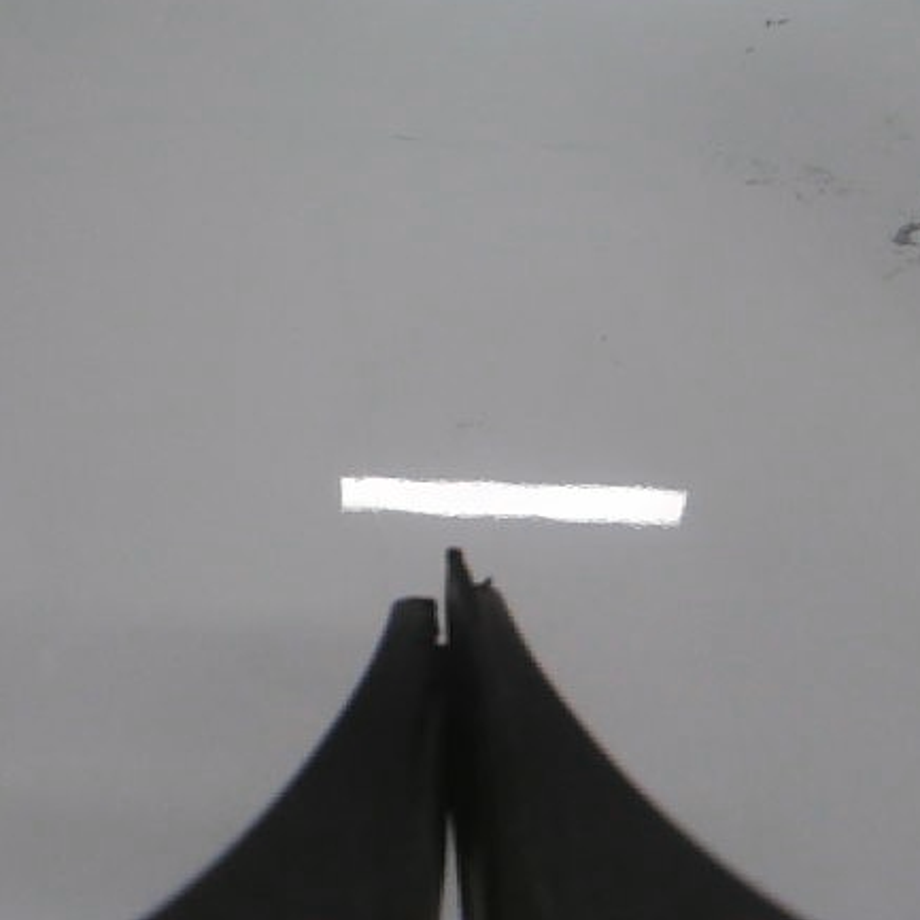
Relative to my gripper, is the board at column 81, row 222 on the left or the right? Answer in a sentence.
I'm going with left.
How far should the end effector advance along its axis to be level with the board at column 81, row 222, in centimetres? Tell me briefly.
24.8 centimeters in the pointing direction.
